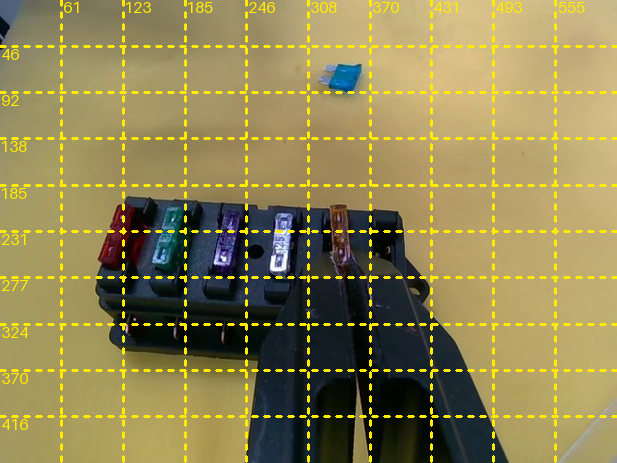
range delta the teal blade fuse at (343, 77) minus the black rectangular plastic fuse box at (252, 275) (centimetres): 6.8
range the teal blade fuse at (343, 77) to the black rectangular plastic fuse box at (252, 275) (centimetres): 11.5
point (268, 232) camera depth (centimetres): 12.1
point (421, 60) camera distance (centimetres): 19.1
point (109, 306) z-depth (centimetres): 11.3
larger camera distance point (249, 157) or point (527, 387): point (249, 157)
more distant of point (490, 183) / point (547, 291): point (490, 183)
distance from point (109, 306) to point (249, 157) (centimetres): 8.0
